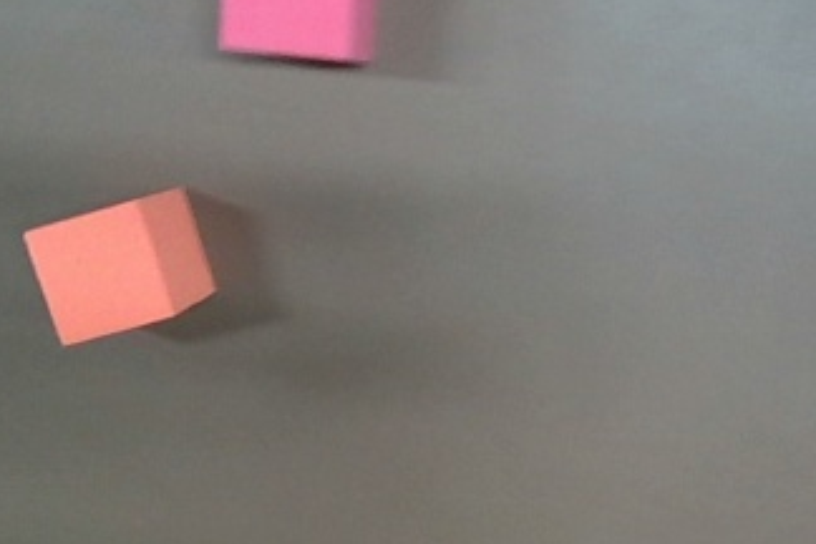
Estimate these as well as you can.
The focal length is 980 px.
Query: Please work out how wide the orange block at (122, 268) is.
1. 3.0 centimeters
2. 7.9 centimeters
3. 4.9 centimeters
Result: 2. 7.9 centimeters
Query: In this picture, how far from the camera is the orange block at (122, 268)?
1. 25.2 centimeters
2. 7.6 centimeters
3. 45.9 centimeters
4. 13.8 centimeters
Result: 3. 45.9 centimeters
